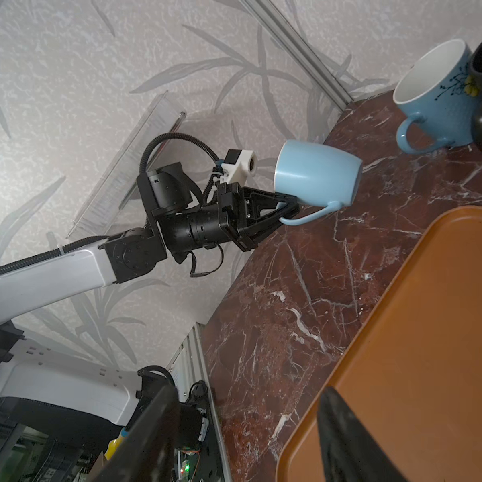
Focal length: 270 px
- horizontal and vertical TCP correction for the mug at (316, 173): 98 mm to the right and 5 mm up
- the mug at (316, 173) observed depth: 352 mm
